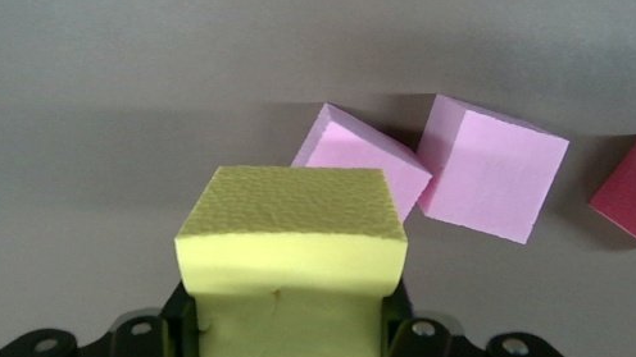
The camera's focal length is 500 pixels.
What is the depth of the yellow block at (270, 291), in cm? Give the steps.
Physical size ~ 5.4 cm
Edges: (190, 291), (390, 291)
Size in pixels = 390 - 190 = 200 px
Depth = focal length * physical size / size in pixels = 500 * 5.4 / 200 = 13.5 cm
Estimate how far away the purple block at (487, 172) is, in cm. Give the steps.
Physical size ~ 7.7 cm
Edges: (418, 150), (547, 192)
Size in pixels = sqrt((547 - 418)**2 + (192 - 150)**2) = 136 px
Depth = focal length * physical size / size in pixels = 500 * 7.7 / 136 = 28.3 cm
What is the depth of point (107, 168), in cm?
32.0
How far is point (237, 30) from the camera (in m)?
0.306
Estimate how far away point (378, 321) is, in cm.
13.2
